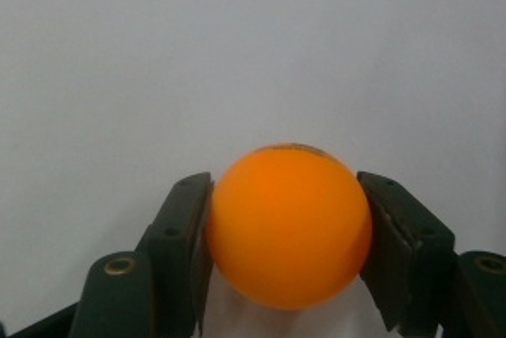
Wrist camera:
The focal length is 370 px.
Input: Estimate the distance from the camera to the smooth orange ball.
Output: 6.8 centimeters
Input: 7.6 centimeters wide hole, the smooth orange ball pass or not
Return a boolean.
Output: true
